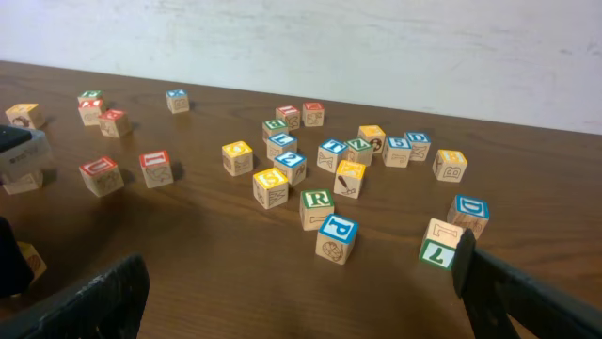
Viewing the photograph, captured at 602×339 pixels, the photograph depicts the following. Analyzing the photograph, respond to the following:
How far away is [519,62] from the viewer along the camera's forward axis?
505 millimetres

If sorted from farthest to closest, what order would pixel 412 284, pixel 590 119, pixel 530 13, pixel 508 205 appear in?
pixel 590 119, pixel 530 13, pixel 508 205, pixel 412 284

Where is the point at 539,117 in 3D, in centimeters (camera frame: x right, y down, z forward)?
(43.9, -9.2, 54.8)

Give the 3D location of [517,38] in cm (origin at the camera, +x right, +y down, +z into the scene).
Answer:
(35.4, -20.9, 48.6)

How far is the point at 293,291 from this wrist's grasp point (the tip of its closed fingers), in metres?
0.179

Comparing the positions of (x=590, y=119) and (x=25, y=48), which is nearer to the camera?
(x=590, y=119)

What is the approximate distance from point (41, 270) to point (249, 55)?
0.467 metres

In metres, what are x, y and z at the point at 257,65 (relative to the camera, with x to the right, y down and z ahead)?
(-0.079, -0.201, 0.598)

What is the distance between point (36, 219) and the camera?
1.022ft

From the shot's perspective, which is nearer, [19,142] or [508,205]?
[19,142]

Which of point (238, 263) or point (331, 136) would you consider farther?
point (331, 136)

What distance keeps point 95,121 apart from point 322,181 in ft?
1.213

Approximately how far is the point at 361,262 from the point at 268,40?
444 millimetres

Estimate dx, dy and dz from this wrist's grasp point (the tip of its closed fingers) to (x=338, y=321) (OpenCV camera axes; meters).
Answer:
(0.032, 0.086, 0.145)

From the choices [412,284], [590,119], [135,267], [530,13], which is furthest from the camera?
[590,119]

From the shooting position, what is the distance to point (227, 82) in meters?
0.630

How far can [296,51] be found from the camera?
568 millimetres

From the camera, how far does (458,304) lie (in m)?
0.257

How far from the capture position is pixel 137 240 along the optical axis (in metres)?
0.296

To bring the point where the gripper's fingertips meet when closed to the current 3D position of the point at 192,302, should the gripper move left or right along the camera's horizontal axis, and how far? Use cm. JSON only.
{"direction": "left", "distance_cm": 8.6}

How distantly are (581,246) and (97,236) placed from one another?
0.499 meters

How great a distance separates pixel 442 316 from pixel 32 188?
44.5 centimetres

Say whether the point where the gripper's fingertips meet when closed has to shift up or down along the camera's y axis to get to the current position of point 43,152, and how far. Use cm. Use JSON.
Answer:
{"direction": "up", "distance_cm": 4.7}

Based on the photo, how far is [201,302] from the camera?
24.8 cm

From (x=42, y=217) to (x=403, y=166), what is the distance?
43.0cm

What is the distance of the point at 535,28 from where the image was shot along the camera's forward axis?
47.5 cm

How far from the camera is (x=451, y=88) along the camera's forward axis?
551 mm
